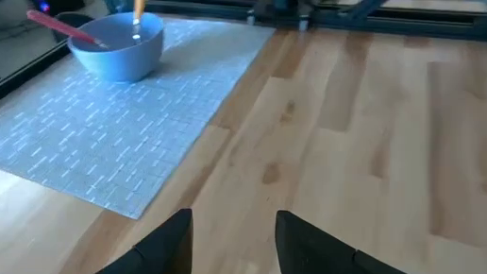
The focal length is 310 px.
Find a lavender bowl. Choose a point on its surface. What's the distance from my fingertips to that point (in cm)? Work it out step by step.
Where the fingertips would meet: at (239, 227), depth ≈ 11.0 cm
Lavender bowl: at (124, 62), depth ≈ 45.5 cm
Ahead = object depth - fingertip depth = 45.5 - 11.0 = 34.5 cm
Right of the fingertips ≈ -14.0 cm
Down from the fingertips ≈ -18.5 cm
Distance = √(ahead² + right² + down²) = √(34.5² + (-14.0)² + (-18.5)²) = 41.6 cm
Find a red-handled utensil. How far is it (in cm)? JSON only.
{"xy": [35, 15], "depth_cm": 44.8}
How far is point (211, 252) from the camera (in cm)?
28.7
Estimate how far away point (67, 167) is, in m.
0.38
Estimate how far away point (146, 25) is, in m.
0.52
